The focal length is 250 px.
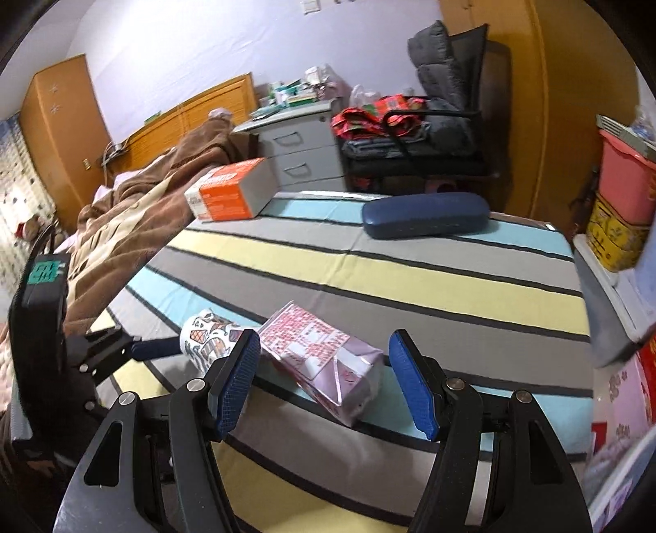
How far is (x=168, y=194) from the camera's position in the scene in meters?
0.732

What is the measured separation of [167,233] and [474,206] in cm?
68.3

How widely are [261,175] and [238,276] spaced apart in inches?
7.13

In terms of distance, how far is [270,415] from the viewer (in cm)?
15.5

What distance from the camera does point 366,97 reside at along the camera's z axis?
33.69 inches

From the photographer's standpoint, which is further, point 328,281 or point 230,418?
point 328,281

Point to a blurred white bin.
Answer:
[623,463]

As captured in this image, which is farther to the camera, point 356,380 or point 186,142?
point 186,142

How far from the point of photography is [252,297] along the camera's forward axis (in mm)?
246

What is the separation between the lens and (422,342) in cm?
17.2

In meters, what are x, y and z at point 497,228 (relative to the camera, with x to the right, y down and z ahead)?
(0.203, -0.051, 0.238)

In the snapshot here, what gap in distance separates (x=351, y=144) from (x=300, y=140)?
0.886ft

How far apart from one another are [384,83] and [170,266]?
4.150 feet

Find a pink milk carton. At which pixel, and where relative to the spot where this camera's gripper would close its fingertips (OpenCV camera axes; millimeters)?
(324, 357), offset (0, 8, -3)

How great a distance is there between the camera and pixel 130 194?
857 mm

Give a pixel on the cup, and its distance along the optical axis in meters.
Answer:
[205, 336], 0.164 meters

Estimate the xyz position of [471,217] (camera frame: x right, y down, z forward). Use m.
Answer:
(0.162, -0.059, 0.234)

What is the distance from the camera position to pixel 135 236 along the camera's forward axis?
1.843ft

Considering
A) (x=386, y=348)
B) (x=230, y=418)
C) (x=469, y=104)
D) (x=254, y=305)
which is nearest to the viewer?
(x=230, y=418)

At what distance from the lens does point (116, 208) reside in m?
0.747
